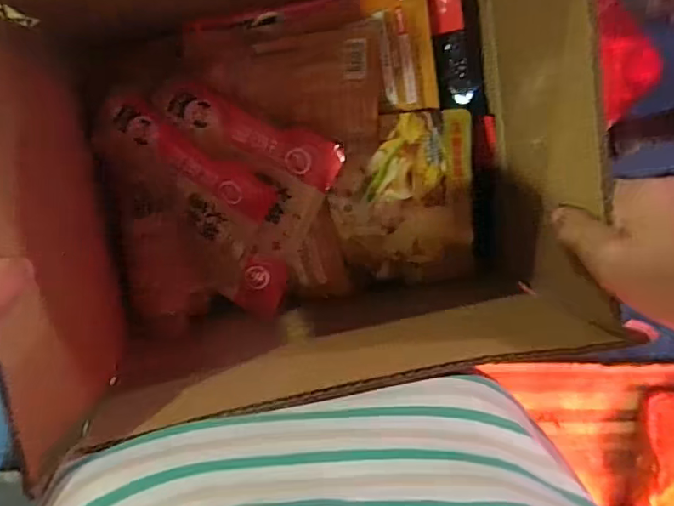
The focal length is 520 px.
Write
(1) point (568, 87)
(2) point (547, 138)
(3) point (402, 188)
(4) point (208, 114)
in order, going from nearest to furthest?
(1) point (568, 87)
(2) point (547, 138)
(4) point (208, 114)
(3) point (402, 188)

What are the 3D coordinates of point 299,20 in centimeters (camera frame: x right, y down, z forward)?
(-3.2, -19.4, 41.4)

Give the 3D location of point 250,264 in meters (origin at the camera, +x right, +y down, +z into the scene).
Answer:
(-0.079, 0.007, 0.463)

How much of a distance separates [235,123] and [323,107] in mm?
75

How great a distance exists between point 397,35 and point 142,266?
0.959 ft

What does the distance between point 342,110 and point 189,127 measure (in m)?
0.13

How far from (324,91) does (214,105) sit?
9.2cm

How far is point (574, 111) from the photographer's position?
0.34 meters

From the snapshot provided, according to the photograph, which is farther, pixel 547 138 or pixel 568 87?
pixel 547 138

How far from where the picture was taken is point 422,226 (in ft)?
1.53

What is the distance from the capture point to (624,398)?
2.782 ft

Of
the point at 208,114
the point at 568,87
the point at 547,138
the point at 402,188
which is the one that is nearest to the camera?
the point at 568,87

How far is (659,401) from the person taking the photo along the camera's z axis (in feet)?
2.71

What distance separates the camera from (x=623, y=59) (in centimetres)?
107.6

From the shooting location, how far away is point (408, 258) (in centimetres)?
48.1

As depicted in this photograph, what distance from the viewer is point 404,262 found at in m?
0.49

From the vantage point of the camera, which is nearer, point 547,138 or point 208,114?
point 547,138

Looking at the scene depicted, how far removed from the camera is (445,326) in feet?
1.40

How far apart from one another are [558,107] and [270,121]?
0.20 meters

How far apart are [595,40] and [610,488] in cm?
76.7

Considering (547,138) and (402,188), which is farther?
(402,188)

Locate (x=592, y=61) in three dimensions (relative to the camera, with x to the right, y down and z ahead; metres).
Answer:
(0.143, -0.111, 0.307)

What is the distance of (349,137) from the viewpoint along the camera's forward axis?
43.7cm
